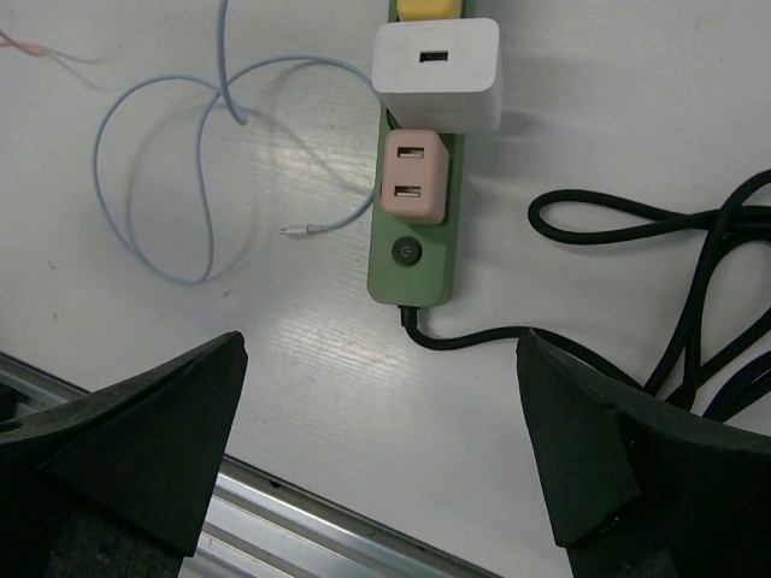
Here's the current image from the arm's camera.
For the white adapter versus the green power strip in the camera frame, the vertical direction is up.
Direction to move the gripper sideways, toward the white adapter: right.
